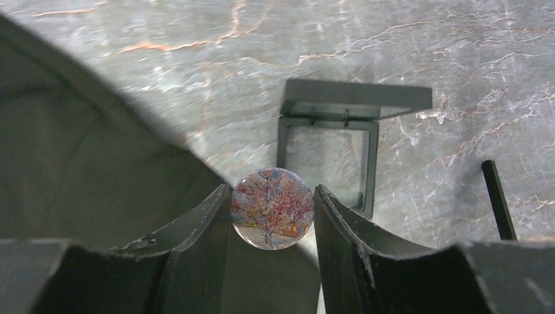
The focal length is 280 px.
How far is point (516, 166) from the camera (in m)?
0.21
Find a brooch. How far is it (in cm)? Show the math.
Location: (273, 207)
Endpoints: (271, 168), (271, 250)
Size in the image = 250 - 168 = 82 px
Real size ≈ 4.3 cm
Depth = focal length × real size / size in the image = 280 × 4.3 / 82 = 14.7 cm
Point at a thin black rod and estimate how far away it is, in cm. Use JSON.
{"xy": [499, 199], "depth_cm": 18.9}
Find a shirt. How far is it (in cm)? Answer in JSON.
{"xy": [78, 144], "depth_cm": 19.4}
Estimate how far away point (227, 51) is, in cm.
19.7
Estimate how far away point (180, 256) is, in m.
0.07
